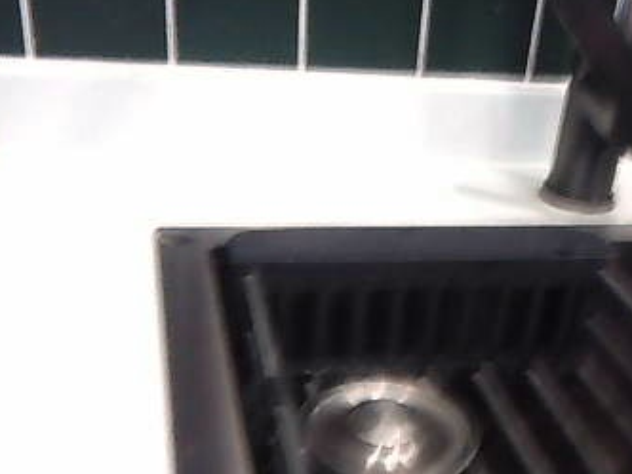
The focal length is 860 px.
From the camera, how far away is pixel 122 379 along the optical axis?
0.335 meters

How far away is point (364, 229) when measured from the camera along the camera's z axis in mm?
463

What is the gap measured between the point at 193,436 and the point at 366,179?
285 millimetres

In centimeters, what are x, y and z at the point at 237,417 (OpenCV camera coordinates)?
(-2.8, 6.4, 30.7)

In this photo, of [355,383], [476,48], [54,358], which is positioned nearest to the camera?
[54,358]

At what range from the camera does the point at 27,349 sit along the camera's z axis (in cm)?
35.3

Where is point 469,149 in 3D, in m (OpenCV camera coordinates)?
(0.104, -0.060, 0.588)

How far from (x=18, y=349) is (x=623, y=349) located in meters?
0.290

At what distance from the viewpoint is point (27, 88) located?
528 mm

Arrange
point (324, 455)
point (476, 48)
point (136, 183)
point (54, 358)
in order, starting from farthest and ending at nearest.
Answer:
point (476, 48) > point (136, 183) > point (324, 455) > point (54, 358)

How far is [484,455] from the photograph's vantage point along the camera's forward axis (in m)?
0.425

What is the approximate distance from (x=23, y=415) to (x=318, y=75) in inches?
12.33

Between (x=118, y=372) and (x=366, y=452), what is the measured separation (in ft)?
0.378

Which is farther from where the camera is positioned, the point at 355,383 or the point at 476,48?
the point at 476,48

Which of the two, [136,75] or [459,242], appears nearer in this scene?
[459,242]

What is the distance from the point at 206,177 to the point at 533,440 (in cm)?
24.9

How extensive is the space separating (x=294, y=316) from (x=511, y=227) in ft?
0.442

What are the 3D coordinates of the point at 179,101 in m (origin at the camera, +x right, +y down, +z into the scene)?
(-0.080, -0.080, 0.545)

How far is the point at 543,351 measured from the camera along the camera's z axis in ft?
1.560

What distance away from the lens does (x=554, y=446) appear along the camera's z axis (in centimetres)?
42.9

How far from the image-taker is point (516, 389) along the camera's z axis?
469 millimetres

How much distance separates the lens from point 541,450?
0.421m

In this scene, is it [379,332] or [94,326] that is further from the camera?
[379,332]
